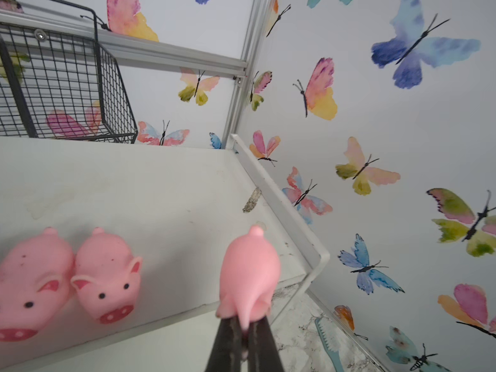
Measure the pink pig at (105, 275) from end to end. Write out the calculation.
Physical size ≈ 3.9 cm
Edge pixels: (76, 254), (136, 299)
Size in the image = √((136 - 76)² + (299 - 254)²) = 75 px
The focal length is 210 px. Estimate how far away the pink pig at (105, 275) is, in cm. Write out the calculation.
Distance from the camera = focal length · physical size / size in the image = 210 · 3.9 / 75 = 10.9 cm
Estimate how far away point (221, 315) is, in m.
0.08
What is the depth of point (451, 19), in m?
0.32
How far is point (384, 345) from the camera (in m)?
0.53
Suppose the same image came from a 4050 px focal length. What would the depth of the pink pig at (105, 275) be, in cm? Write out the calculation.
Distance from the camera = focal length · physical size / size in the image = 4050 · 3.9 / 75 = 210.6 cm
